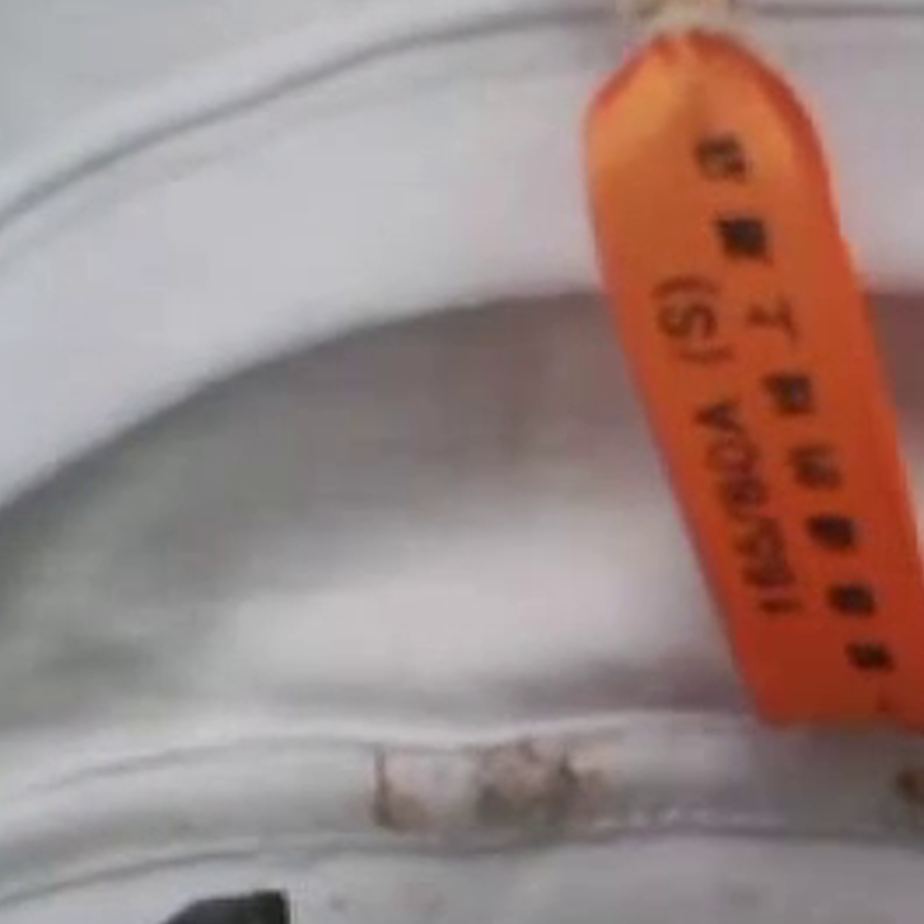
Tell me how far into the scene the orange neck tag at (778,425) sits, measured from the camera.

Estimated at 10.6 centimetres.

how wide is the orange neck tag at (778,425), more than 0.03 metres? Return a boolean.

False

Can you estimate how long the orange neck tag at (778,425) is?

Around 4.7 centimetres, longest side.

